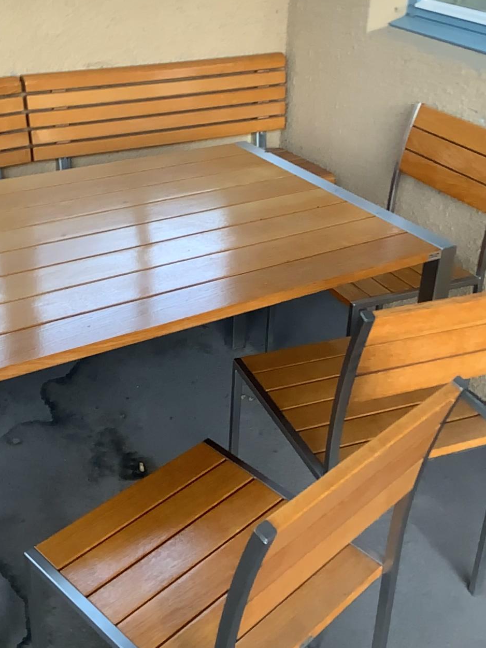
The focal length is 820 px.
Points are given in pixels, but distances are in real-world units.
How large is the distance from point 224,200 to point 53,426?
2.89ft

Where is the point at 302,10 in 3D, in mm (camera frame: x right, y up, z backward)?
(229, 1203, -3090)

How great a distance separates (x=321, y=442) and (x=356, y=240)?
1.59ft

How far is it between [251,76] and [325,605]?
2.36m

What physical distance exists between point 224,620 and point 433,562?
1045mm

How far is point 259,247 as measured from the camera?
1.87 metres

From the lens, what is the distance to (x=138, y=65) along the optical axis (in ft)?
9.99

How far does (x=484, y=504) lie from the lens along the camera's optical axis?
2144 millimetres

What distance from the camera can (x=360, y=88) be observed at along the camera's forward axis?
9.56 ft

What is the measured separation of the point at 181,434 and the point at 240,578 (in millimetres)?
1457

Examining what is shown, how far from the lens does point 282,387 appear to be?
1.92 meters

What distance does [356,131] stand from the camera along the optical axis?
2984 mm

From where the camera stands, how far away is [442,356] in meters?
1.53

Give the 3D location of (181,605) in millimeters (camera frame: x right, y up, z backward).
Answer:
(-98, -445, -1343)

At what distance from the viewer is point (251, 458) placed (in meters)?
2.40

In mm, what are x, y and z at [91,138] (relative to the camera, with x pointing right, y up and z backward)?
(-565, 692, -3018)

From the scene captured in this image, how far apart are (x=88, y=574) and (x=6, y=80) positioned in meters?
1.98

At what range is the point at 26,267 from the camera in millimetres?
1734
